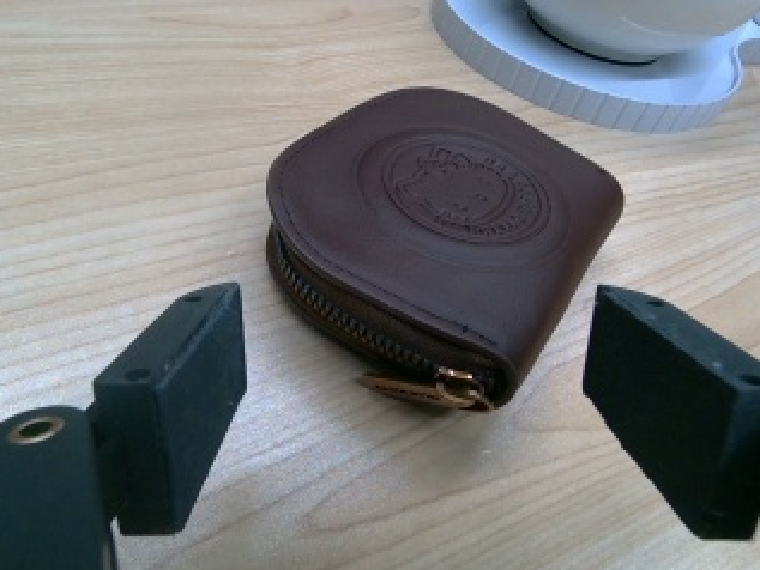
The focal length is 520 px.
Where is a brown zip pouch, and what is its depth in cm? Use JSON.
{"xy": [447, 216], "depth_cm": 14.0}
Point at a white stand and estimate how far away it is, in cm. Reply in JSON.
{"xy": [665, 96], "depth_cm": 24.3}
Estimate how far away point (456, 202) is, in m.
0.144
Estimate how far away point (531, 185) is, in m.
0.157
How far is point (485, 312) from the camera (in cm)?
12.0
